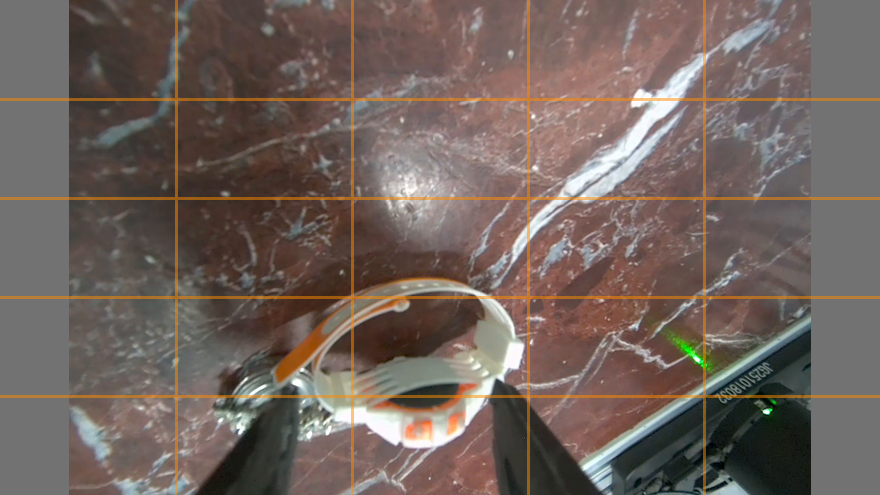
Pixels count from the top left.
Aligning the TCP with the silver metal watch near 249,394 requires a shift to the left.
